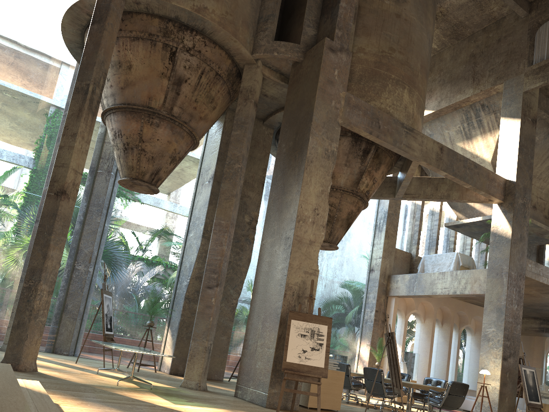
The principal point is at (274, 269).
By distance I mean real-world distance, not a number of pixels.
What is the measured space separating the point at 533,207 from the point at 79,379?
15228mm

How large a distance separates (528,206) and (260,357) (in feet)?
29.5

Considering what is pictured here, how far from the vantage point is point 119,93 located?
29.0ft

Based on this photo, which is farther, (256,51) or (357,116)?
(357,116)

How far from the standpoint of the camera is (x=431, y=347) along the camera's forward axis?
16441mm

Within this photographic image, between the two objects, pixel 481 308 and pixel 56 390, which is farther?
pixel 481 308

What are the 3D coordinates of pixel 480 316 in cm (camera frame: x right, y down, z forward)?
(786, 177, 1796)

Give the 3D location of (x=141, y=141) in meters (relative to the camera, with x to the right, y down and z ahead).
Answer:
(-2.53, -2.45, 8.98)

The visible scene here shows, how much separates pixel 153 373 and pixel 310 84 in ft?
21.7

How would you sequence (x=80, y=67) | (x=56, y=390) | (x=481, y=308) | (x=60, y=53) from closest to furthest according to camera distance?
(x=56, y=390), (x=80, y=67), (x=481, y=308), (x=60, y=53)

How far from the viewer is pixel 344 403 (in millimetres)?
10731

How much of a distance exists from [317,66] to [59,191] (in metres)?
4.89

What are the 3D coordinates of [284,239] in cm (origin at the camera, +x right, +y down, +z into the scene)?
(17, -51, 800)

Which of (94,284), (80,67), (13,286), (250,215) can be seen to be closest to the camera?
(80,67)

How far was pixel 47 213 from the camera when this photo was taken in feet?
23.7

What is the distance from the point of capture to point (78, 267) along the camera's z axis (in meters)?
11.3

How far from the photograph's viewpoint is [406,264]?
1663 cm

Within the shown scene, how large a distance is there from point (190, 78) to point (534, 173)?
40.6 feet

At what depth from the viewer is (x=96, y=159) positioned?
3785 centimetres

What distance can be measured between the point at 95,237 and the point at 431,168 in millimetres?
8192

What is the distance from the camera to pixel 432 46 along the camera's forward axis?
51.3 ft

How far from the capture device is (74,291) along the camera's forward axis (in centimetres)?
1116

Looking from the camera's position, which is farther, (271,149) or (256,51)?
(271,149)
